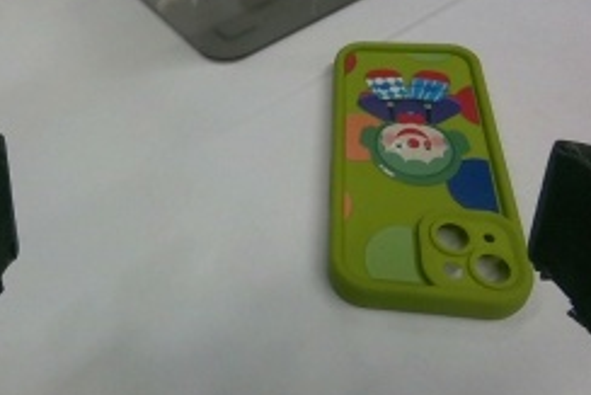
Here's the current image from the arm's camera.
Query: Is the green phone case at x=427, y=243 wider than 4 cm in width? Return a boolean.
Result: True
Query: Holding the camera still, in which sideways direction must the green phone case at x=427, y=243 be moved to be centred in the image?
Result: left
